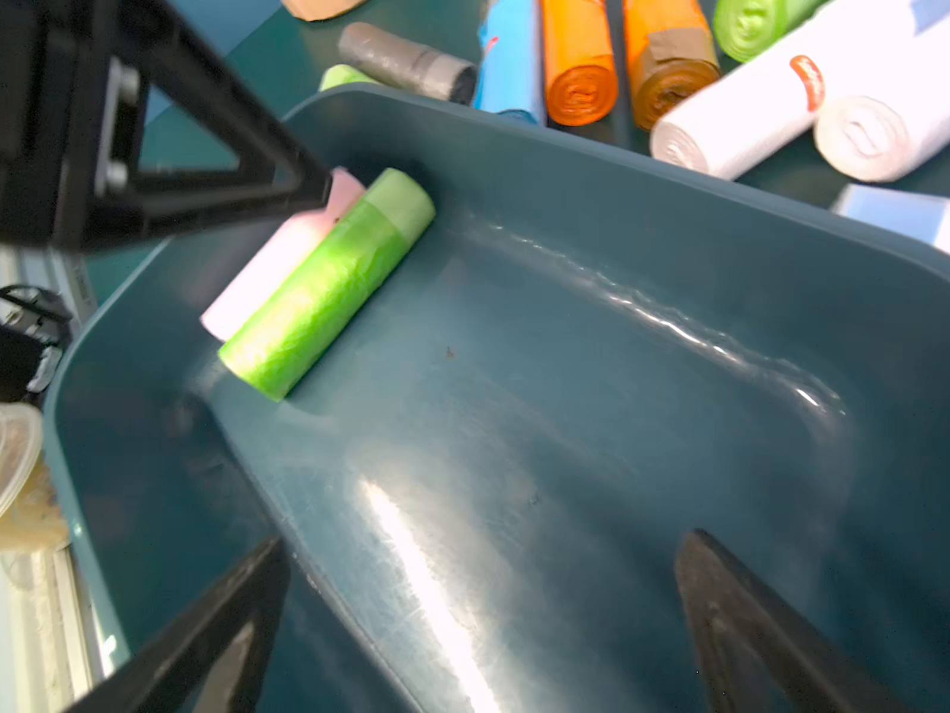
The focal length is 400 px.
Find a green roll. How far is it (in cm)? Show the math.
Pixel: (282, 340)
Edge pixels: (244, 380), (422, 188)
Apparent size = √((422 − 244)² + (380 − 188)²) = 262 px
Physical size ≈ 14.8 cm
Distance from the camera = focal length × physical size ÷ apparent size = 400 × 14.8 ÷ 262 = 22.6 cm
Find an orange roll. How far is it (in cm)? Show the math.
Pixel: (674, 65)
Edge pixels: (627, 66), (714, 55)
Apparent size = √((714 − 627)² + (66 − 55)²) = 88 px
Physical size ≈ 4.9 cm
Distance from the camera = focal length × physical size ÷ apparent size = 400 × 4.9 ÷ 88 = 22.3 cm
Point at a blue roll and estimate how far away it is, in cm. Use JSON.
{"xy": [511, 95], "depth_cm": 25.7}
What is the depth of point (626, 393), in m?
0.19
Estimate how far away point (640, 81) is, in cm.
23.9
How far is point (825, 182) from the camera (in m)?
0.21
